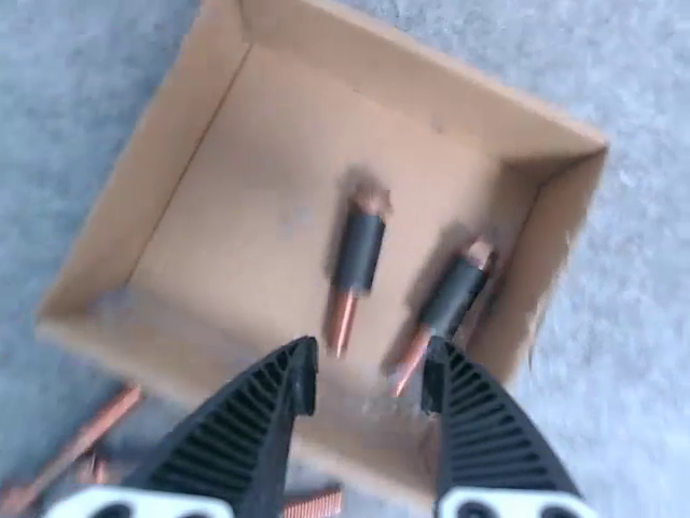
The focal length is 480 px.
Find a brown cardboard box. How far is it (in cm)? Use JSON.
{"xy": [286, 97], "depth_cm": 22.3}
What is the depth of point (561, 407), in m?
0.220
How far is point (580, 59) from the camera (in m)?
0.233
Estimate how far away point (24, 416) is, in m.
0.210
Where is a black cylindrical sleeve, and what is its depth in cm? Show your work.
Position in the image: (362, 236)
Opposite edges: (351, 289), (367, 213)
Size in the image = √((367 − 351)² + (289 − 213)²) = 78 px
Real size ≈ 3.4 cm
Depth = focal length × real size ÷ size in the image = 480 × 3.4 ÷ 78 = 20.9 cm
